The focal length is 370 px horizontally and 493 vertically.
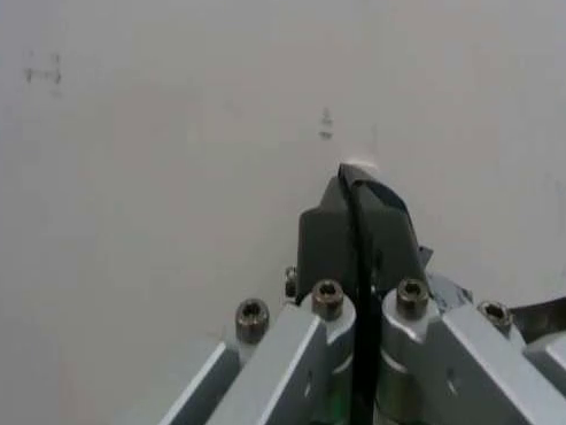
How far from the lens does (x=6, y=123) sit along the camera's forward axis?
345 millimetres

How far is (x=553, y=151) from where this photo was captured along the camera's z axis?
0.637 metres

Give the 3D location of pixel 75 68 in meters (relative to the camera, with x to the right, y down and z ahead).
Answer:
(-0.195, -0.102, 0.363)

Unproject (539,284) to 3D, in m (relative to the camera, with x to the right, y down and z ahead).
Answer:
(0.450, 0.095, 0.619)

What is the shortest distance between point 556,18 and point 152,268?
29.52 inches

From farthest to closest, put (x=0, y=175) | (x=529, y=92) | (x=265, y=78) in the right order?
(x=529, y=92)
(x=265, y=78)
(x=0, y=175)

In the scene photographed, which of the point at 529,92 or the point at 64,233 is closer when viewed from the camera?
the point at 64,233

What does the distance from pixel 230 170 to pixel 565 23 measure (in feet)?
2.219

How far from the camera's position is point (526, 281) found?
606 millimetres

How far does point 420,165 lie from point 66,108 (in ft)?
1.413

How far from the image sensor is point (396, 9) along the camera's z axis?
50.4cm

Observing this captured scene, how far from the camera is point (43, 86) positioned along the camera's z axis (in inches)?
13.96

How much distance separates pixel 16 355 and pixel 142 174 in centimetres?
15.9

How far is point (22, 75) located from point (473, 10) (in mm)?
596

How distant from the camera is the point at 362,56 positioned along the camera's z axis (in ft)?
1.588

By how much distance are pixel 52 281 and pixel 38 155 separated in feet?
0.285

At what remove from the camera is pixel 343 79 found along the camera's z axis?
1.552 ft

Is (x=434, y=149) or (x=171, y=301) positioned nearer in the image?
(x=171, y=301)

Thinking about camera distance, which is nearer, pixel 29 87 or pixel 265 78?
pixel 29 87

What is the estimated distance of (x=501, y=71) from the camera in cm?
58.5

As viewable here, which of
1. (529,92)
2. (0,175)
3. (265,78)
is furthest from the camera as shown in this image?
(529,92)

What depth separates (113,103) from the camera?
376 mm

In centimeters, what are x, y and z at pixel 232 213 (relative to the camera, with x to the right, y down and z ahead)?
(-5.4, 0.0, 41.9)
